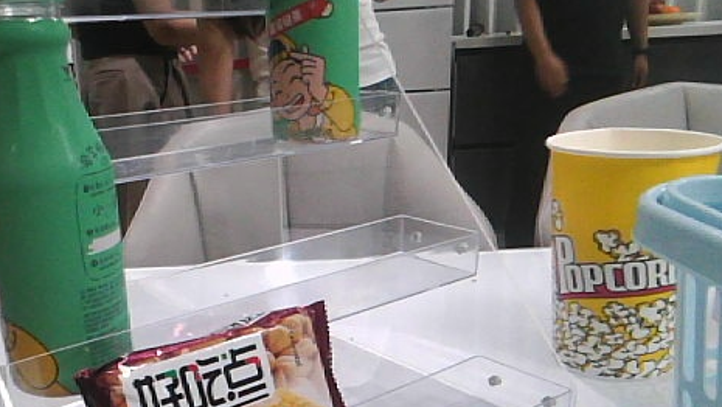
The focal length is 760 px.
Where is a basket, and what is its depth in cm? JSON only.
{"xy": [694, 219], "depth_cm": 31.8}
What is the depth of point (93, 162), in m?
0.361
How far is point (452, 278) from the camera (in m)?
0.528
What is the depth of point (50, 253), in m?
0.359
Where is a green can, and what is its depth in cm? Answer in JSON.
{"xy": [314, 22], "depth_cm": 51.5}
